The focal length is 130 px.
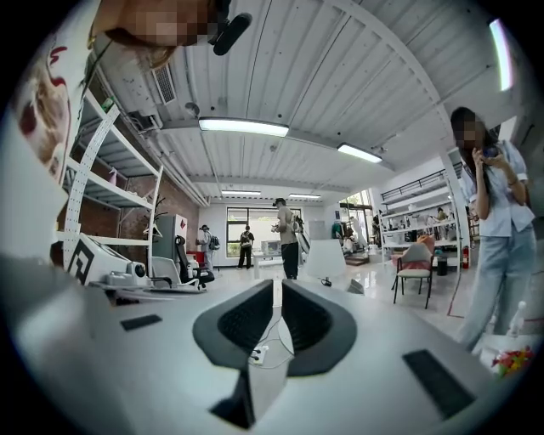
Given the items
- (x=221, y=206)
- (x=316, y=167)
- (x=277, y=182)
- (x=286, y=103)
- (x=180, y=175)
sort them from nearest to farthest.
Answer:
(x=286, y=103)
(x=180, y=175)
(x=316, y=167)
(x=277, y=182)
(x=221, y=206)

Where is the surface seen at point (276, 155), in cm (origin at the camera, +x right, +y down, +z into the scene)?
(1.2, -140.8, 277.9)

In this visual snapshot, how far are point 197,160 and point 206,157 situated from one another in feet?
0.909

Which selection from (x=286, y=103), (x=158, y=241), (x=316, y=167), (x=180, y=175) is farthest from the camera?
(x=316, y=167)

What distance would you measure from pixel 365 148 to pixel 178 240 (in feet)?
13.974

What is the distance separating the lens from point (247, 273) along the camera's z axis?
378.3cm

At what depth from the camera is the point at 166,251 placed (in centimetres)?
182.1

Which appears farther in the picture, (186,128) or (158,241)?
(158,241)

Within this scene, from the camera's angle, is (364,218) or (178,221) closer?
(178,221)

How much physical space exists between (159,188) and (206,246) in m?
2.224

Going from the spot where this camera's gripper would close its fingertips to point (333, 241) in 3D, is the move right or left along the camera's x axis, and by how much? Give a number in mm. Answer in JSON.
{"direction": "right", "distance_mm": 284}

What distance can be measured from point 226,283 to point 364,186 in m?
5.673

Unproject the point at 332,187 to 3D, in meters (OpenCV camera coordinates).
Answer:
(2.122, -1.093, 4.534)

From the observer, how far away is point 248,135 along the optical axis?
7.045 ft

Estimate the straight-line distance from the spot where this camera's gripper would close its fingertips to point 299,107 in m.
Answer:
2.294

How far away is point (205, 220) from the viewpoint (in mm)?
4828

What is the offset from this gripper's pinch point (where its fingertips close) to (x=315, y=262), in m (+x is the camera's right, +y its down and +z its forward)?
(0.196, 0.170, 0.475)

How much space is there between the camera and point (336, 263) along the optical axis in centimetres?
54.4

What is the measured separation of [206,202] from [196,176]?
1339 mm

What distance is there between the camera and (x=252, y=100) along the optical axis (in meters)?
1.453

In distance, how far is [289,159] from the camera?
9.716 feet

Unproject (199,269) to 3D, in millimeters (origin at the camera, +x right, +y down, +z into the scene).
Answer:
(-1215, 845, 1773)

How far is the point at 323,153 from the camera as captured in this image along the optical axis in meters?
2.732

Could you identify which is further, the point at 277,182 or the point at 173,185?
the point at 277,182

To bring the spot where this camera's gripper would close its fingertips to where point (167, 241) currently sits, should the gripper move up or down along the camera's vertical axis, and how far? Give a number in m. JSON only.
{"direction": "down", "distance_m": 0.396}

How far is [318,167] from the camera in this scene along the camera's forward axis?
3356mm

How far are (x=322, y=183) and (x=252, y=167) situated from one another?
2506mm
